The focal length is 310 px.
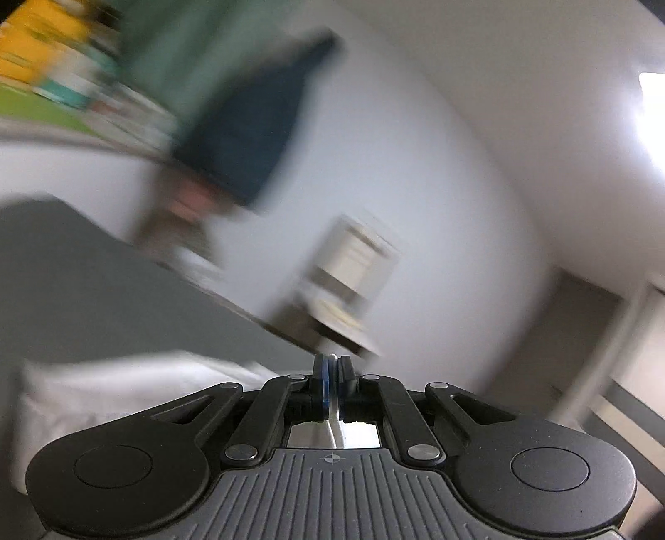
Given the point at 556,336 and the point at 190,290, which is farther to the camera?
the point at 556,336

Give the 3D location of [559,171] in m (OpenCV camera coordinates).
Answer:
(1.415, -0.767, 1.507)

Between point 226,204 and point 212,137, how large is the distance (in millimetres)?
505

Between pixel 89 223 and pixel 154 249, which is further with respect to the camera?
pixel 154 249

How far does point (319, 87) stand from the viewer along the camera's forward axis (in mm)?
1445

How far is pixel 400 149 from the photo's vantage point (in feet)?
5.675

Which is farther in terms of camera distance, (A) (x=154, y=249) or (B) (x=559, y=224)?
(B) (x=559, y=224)

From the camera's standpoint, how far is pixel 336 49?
49.93 inches

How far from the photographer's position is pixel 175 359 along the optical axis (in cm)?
38.3

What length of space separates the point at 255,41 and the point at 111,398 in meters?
1.373

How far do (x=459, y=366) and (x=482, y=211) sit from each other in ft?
4.262

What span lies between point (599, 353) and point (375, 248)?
6.700 ft

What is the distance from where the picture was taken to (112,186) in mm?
824

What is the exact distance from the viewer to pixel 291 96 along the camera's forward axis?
1.197 metres

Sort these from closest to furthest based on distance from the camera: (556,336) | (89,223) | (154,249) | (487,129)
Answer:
(89,223)
(154,249)
(487,129)
(556,336)

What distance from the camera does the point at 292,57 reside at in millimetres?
1141

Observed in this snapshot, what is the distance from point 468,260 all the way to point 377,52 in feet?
5.077

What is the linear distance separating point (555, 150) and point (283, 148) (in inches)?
60.78

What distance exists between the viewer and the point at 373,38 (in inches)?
55.05

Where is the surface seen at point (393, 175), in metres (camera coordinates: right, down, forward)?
(0.353, -0.703, 1.782)

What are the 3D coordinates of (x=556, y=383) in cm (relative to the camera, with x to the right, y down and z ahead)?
(188.0, 76.5, 210.8)

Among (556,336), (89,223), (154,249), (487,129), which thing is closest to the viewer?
(89,223)

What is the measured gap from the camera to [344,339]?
1.451 m
